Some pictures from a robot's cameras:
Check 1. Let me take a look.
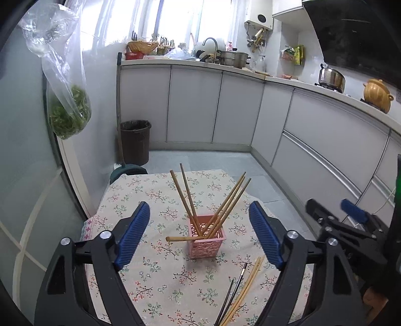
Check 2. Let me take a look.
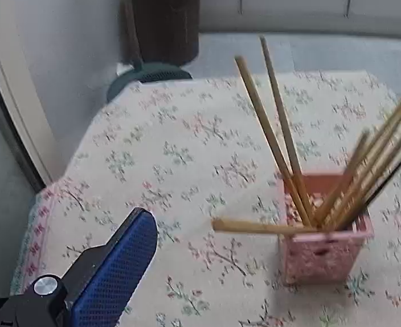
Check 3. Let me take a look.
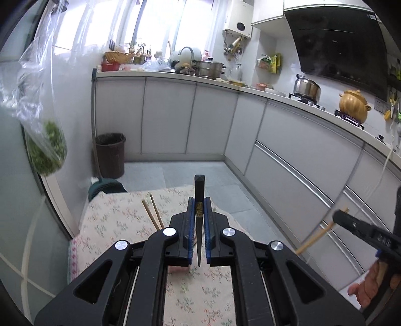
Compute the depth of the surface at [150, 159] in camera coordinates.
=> around 1347 mm
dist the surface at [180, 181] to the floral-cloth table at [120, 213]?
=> around 724 mm
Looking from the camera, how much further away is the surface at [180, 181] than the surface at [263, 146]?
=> around 163 mm
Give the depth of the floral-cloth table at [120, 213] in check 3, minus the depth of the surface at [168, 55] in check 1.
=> -450 mm
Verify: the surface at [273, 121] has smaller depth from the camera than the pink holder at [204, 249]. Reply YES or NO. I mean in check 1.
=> NO
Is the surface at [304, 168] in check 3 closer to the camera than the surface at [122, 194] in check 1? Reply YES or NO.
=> NO
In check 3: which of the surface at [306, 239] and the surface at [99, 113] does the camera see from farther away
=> the surface at [99, 113]
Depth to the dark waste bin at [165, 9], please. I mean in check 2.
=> around 967 mm
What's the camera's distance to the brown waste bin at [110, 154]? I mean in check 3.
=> around 933 mm
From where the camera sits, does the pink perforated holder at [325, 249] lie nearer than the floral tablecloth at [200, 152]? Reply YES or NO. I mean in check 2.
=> YES
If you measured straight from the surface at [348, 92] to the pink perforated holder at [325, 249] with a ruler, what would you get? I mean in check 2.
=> around 344 mm
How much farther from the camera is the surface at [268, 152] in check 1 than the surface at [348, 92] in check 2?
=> 667 mm
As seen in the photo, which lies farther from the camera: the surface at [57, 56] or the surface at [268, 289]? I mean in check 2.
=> the surface at [57, 56]
